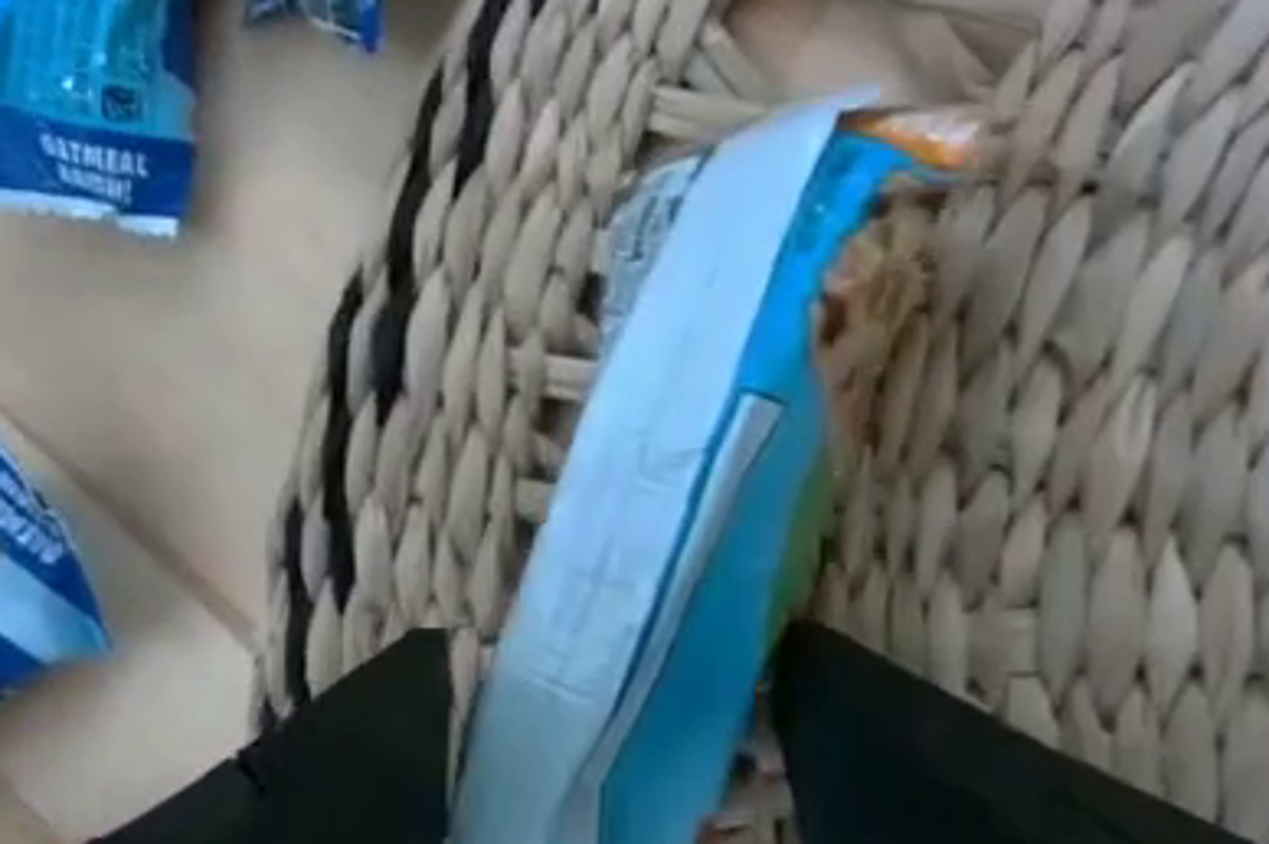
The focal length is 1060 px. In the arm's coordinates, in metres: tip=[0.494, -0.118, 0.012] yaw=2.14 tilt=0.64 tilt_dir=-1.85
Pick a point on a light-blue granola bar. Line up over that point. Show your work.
Light-blue granola bar: at (685, 453)
Spot straight below the gripper: (625, 677)
Error right in the picture ~ 0.014 m
Error up in the picture ~ 0.020 m
Picture right, in the arm's axes = (cos(yaw), sin(yaw)) = (cos(2.14), sin(2.14)) = (-0.539, 0.842)
Picture up, in the arm's axes = (-sin(yaw), cos(yaw)) = (-0.842, -0.539)
Move = error right * picture right + error up * picture up = 0.014 * (-0.539, 0.842) + 0.020 * (-0.842, -0.539) = (-0.024, 0.001) m
Target = tip + move = (0.494, -0.118) + (-0.024, 0.001) = (0.470, -0.117) m
Length of the move = sqrt((-0.024)**2 + 0.001**2) = 0.024 m
Lined up before the move (within 0.02 m)? 0.024 >= 0.02, so no
